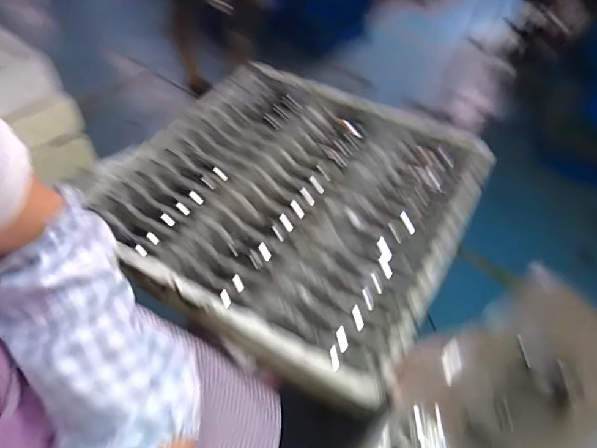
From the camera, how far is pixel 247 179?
735 mm

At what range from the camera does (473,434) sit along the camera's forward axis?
1.320 feet

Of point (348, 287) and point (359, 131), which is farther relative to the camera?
point (359, 131)

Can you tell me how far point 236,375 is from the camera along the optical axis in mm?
566

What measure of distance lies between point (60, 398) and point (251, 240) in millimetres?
378

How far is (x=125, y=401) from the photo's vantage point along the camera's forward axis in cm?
32.3

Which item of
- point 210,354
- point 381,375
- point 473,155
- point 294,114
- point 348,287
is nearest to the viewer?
point 381,375

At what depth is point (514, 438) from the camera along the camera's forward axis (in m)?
0.386

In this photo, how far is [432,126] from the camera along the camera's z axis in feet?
2.851

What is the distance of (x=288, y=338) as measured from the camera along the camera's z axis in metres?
0.533

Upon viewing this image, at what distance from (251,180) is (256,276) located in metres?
0.188

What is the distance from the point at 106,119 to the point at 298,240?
5.652 feet

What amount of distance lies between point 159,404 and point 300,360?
0.229 m

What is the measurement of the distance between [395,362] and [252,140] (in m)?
0.517

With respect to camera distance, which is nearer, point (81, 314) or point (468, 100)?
point (81, 314)

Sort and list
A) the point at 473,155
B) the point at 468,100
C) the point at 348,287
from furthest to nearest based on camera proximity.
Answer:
the point at 468,100, the point at 473,155, the point at 348,287

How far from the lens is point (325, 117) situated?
0.888 meters

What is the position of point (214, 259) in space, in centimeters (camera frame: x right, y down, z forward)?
(-12.9, 5.4, 64.7)

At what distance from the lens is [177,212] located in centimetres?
70.5

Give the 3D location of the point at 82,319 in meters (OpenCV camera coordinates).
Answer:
(-0.175, 0.077, 0.343)

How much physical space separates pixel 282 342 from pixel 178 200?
1.074ft

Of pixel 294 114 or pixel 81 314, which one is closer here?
pixel 81 314

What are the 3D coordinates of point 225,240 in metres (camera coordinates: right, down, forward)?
(-0.116, 0.027, 0.668)
